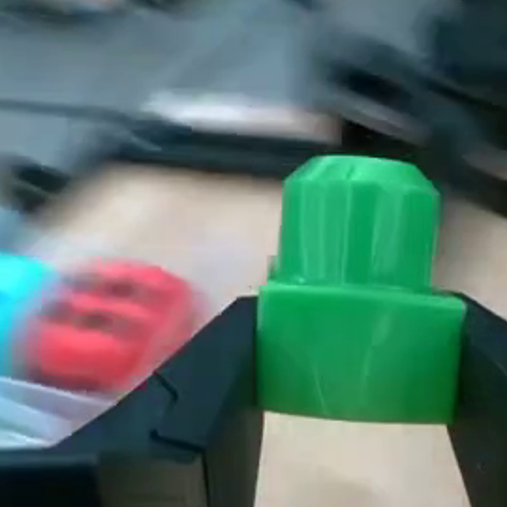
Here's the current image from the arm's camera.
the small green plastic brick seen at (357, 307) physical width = 2.9 cm
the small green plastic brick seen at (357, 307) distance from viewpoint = 8.9 cm
